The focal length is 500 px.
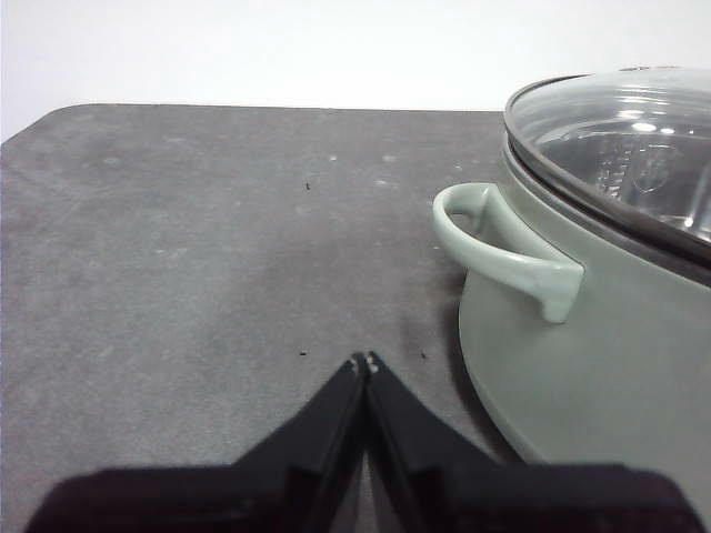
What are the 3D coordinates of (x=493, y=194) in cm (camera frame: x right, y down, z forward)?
(5.7, -3.2, 22.2)

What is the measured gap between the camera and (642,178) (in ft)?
1.008

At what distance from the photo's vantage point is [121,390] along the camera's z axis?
0.913 feet

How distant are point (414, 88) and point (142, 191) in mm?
425

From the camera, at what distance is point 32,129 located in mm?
621

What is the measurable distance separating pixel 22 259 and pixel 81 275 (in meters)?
0.056

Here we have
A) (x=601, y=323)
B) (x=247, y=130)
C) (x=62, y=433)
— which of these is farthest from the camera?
(x=247, y=130)

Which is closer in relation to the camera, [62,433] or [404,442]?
[404,442]

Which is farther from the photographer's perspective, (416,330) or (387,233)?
(387,233)

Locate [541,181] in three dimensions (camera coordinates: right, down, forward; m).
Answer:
(0.068, -0.033, 0.192)

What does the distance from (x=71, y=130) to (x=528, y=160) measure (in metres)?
0.611

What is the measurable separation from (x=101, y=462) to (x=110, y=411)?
0.103 feet

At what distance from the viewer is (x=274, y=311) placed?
0.341 metres

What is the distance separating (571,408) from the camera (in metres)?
0.192

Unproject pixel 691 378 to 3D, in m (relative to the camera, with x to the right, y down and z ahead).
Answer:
(0.099, 0.034, 0.154)

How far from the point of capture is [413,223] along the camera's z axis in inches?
17.88

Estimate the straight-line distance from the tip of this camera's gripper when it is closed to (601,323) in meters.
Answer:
0.091

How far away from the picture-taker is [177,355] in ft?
0.990

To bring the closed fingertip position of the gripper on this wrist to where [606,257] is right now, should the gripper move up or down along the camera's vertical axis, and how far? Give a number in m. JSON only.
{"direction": "up", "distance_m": 0.030}

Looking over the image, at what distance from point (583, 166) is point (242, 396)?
232mm

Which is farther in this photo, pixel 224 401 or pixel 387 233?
pixel 387 233

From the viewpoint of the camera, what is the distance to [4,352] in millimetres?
298

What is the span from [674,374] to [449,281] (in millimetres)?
225

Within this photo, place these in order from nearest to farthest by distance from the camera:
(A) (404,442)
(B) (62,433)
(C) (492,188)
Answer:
(A) (404,442)
(C) (492,188)
(B) (62,433)

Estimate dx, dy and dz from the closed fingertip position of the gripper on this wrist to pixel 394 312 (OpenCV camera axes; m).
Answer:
(0.021, 0.004, 0.212)

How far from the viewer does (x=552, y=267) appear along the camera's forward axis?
0.174m

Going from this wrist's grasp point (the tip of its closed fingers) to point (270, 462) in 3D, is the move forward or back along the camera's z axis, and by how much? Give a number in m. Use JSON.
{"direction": "back", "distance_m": 0.054}
